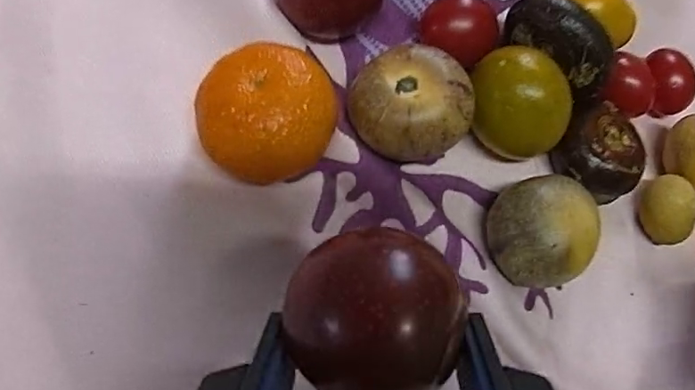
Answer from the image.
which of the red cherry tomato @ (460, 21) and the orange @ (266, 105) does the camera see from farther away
The red cherry tomato

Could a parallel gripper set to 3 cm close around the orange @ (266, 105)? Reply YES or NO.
NO

